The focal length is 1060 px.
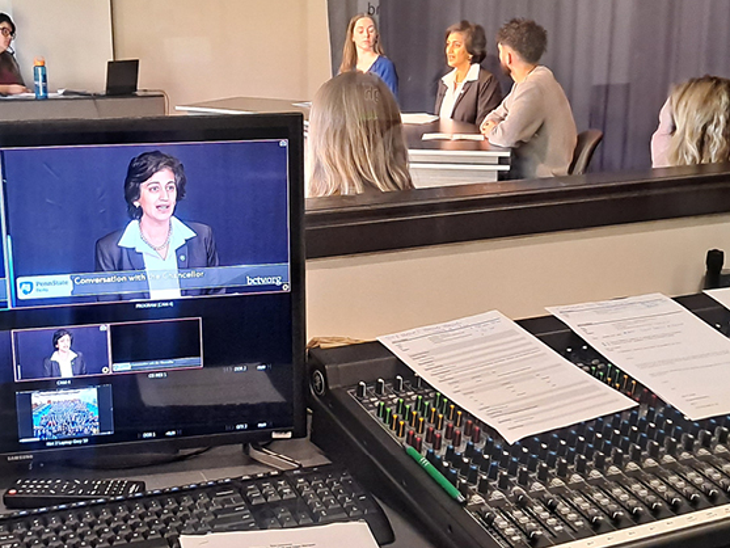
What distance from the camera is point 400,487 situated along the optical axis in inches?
43.2

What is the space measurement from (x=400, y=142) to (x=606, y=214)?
51 centimetres

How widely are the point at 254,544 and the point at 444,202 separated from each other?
813 millimetres

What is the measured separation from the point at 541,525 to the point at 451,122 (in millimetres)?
2620

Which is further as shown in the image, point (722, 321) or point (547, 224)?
point (547, 224)

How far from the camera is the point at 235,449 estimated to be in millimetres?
1313

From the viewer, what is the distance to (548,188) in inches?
71.0

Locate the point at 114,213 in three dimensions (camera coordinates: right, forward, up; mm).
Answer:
(-277, 1157, 67)

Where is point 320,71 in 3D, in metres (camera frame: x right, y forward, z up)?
(-0.18, 4.29, 0.81)

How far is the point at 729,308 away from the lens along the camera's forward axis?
1496 mm

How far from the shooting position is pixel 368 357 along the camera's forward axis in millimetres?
1309

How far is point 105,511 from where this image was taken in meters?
1.07

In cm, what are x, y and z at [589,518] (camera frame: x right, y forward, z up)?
(21, 103, -23)

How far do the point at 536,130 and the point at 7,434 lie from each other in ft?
8.13

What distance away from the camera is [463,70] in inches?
156

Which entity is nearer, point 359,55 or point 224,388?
point 224,388

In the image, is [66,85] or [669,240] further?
[66,85]

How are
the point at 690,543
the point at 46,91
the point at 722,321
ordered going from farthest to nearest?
the point at 46,91, the point at 722,321, the point at 690,543

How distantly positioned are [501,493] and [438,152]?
6.33 feet

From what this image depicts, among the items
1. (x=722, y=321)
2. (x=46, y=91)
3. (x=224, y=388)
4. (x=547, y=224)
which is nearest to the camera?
(x=224, y=388)

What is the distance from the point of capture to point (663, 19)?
3.98 m

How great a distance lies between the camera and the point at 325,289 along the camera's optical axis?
1608 mm

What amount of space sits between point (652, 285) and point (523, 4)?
103 inches
